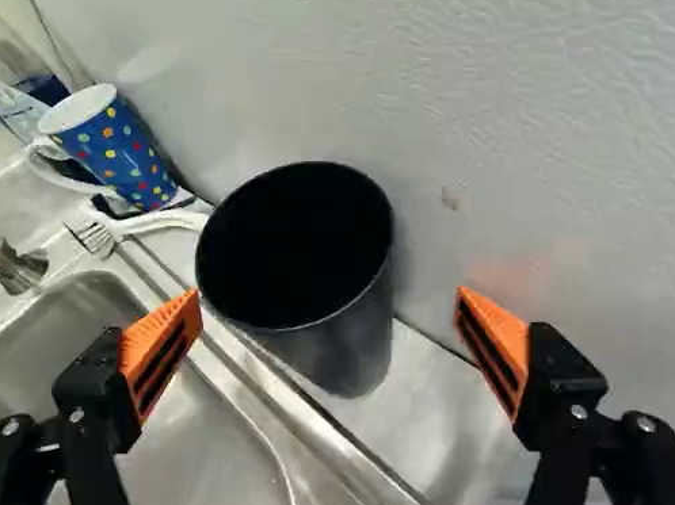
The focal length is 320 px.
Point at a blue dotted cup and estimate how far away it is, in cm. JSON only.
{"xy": [96, 132], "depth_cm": 33.5}
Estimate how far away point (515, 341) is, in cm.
13.0
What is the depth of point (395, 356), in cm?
25.7
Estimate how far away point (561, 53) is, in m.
0.078
